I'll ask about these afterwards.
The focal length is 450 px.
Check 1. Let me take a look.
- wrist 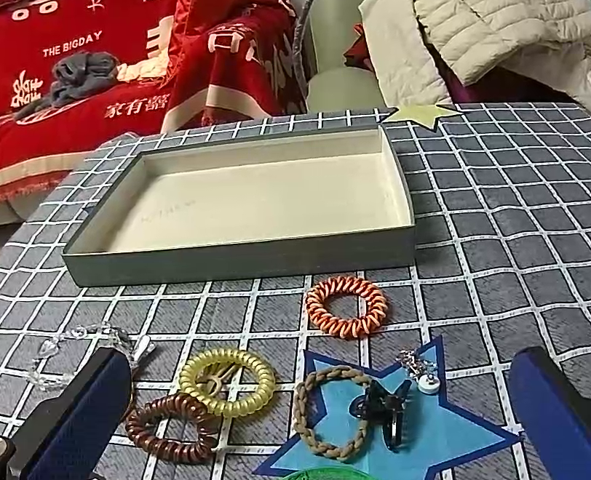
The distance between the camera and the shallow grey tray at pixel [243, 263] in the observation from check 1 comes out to 33.5 cm.
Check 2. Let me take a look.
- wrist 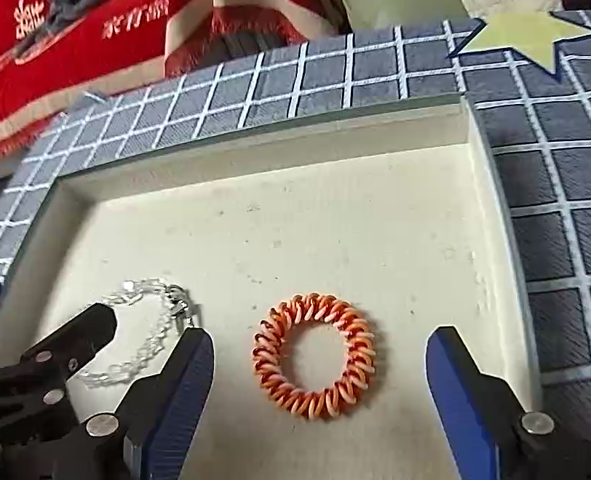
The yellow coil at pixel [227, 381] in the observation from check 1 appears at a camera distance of 26.5 cm.
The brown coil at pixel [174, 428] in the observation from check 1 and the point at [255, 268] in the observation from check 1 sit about 13.9 cm from each other.
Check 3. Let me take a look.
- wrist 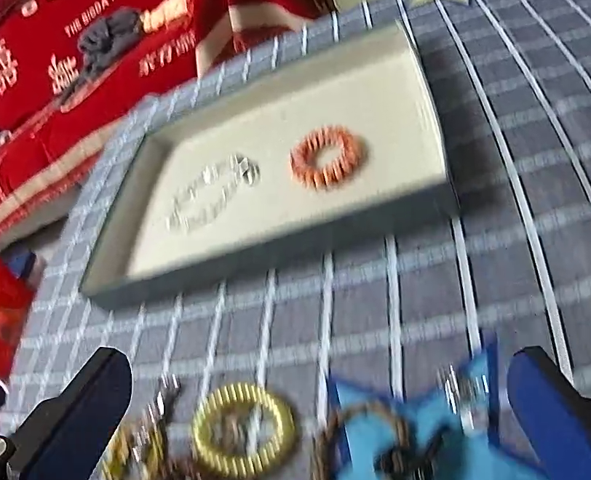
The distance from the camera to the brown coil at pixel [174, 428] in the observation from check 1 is 23.8 cm.
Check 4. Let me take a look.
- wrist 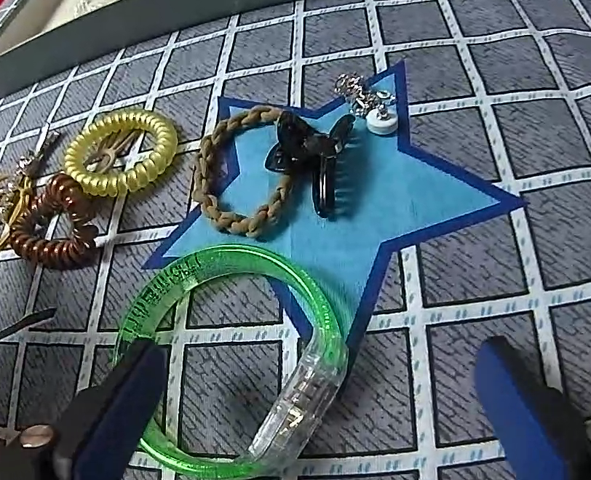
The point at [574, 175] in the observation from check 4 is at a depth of 13.8 cm.
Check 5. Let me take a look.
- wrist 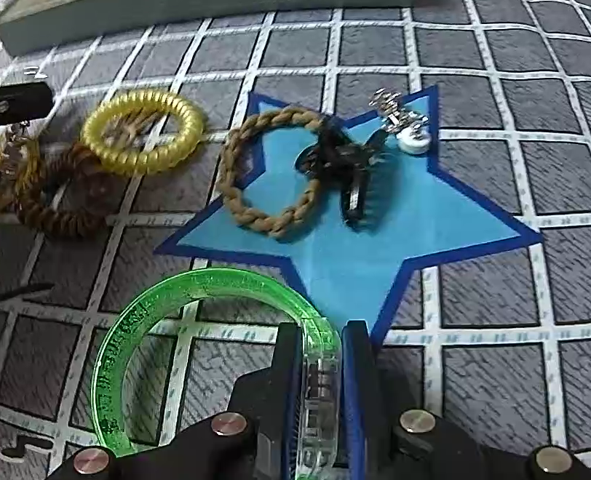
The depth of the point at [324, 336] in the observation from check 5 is 13.0 cm.
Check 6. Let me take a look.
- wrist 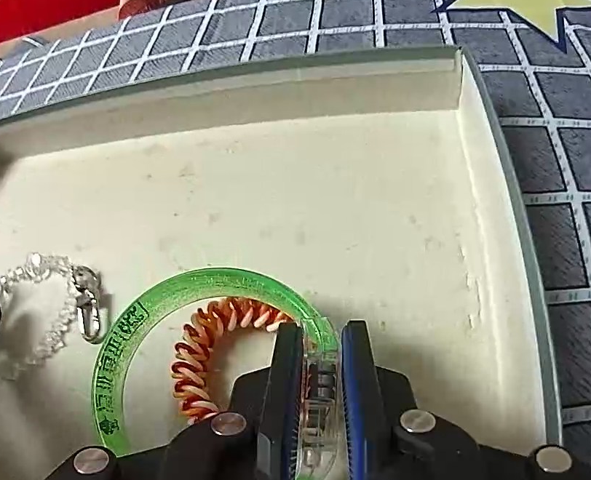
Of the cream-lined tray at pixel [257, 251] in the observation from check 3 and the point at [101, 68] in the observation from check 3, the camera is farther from the point at [101, 68] in the observation from check 3.
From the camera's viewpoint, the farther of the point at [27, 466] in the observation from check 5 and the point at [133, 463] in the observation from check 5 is the point at [27, 466] in the observation from check 5.
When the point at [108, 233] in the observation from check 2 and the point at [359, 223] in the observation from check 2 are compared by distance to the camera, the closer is the point at [359, 223] in the observation from check 2.
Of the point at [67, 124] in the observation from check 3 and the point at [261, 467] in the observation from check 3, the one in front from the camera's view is the point at [261, 467] in the observation from check 3.
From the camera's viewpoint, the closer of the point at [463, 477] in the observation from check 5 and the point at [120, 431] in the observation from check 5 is the point at [463, 477] in the observation from check 5.
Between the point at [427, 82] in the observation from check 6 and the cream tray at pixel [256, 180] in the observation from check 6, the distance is 8.6 cm.
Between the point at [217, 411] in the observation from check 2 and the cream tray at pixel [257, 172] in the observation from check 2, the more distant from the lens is the cream tray at pixel [257, 172] in the observation from check 2.
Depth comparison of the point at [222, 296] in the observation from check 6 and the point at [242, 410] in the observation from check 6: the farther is the point at [222, 296] in the observation from check 6.
